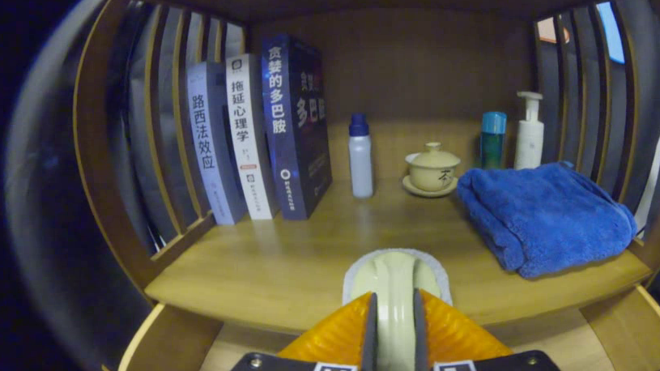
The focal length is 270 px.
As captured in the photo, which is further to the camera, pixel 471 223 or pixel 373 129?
pixel 373 129

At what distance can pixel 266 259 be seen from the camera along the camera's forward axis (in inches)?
10.49

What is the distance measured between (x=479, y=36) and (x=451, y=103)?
0.160 metres

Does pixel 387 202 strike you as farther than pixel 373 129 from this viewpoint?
No

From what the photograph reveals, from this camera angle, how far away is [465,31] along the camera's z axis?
1.122 ft

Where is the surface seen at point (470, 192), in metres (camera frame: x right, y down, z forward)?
(0.161, 0.009, 0.275)

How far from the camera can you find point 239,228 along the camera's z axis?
34.2 centimetres

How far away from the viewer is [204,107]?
0.969 feet

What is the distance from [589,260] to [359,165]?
1.044 ft

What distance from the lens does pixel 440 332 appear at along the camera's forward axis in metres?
0.081

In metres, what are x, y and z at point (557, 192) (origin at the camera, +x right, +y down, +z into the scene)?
(0.253, 0.007, 0.218)

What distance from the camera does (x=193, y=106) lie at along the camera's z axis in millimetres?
297

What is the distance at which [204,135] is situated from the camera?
1.017 ft

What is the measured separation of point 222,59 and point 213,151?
6.97 inches

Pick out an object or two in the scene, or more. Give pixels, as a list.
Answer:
- drawer [169,358]

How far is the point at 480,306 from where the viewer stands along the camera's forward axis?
15.7cm

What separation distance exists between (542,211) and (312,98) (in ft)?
1.096
